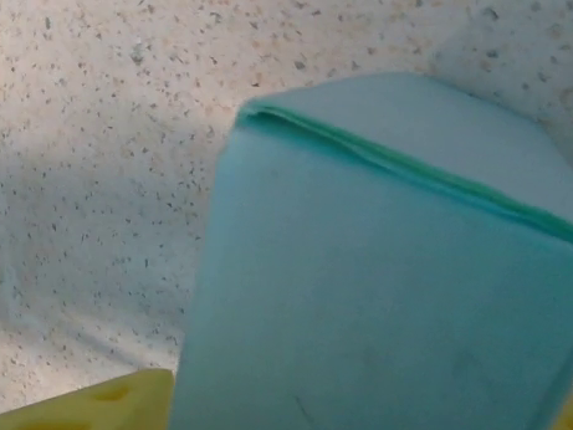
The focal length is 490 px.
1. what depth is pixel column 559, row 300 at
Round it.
About 5 centimetres
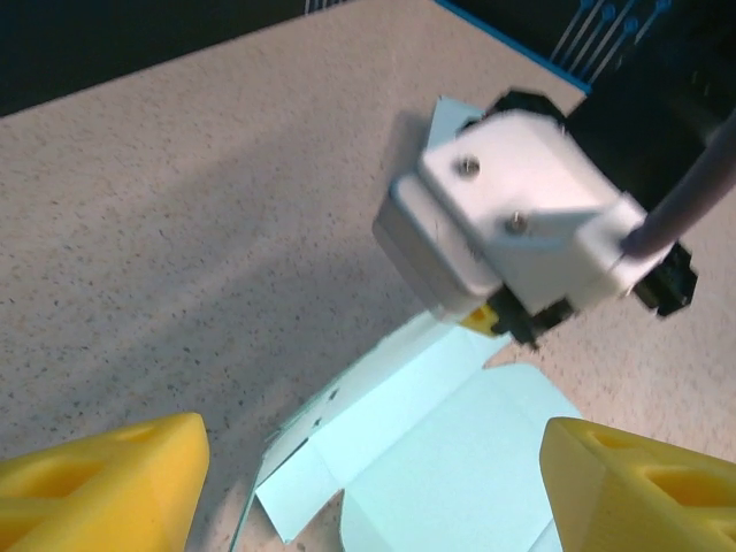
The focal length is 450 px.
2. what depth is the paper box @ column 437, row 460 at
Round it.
About 30 centimetres
